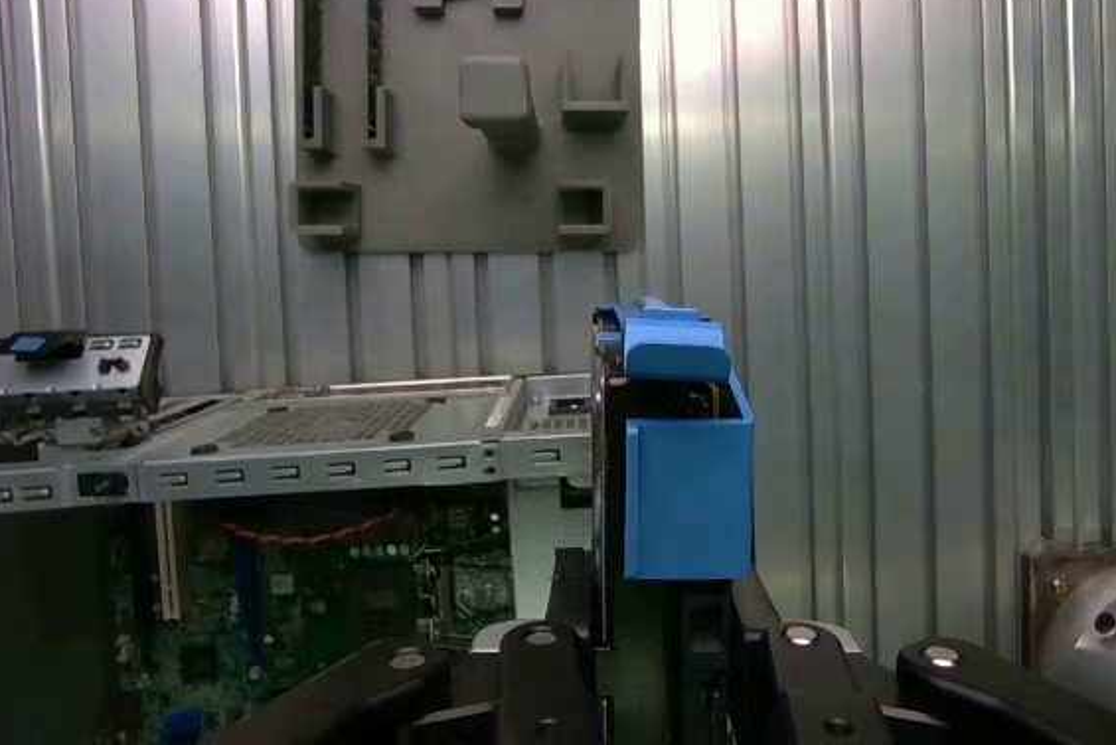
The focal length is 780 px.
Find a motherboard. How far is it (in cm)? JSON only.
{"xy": [291, 581], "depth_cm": 46.2}
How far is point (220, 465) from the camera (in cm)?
30.7
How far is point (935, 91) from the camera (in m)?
0.495
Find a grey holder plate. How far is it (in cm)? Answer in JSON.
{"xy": [467, 113], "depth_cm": 33.6}
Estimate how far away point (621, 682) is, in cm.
12.4
